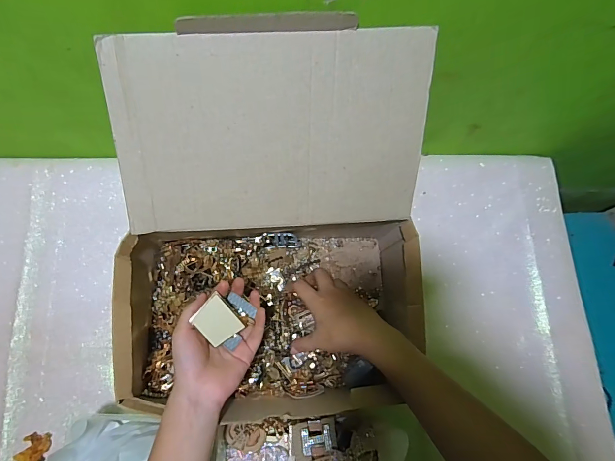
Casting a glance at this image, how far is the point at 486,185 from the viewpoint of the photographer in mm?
571

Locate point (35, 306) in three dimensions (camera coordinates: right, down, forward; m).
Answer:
(-0.367, 0.102, 0.448)

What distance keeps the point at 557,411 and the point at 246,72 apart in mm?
553

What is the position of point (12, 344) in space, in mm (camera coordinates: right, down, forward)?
(-386, 148, 427)

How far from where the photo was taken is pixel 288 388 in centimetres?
42.3

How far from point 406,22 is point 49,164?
502 mm

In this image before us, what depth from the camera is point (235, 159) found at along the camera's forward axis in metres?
0.382

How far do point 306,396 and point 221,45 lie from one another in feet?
1.251

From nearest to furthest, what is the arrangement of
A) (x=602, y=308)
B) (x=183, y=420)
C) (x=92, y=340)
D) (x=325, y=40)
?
(x=183, y=420) → (x=325, y=40) → (x=92, y=340) → (x=602, y=308)

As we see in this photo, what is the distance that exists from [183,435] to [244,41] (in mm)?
365

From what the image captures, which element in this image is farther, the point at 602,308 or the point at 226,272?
the point at 602,308

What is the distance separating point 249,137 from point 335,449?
0.351m

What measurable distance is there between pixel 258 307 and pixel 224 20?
10.81 inches

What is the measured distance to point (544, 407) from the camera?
485 mm

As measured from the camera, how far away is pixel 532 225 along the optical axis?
0.555 metres

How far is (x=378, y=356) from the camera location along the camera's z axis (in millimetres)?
350

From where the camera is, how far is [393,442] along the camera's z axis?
15.43 inches

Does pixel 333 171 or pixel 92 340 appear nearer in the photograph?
pixel 333 171

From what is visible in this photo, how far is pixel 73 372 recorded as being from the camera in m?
0.428

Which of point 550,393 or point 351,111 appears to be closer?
point 351,111

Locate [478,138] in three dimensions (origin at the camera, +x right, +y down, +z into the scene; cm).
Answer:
(23.7, -12.9, 55.1)

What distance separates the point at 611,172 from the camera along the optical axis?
71.6 cm

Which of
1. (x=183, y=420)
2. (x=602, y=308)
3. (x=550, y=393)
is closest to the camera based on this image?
(x=183, y=420)
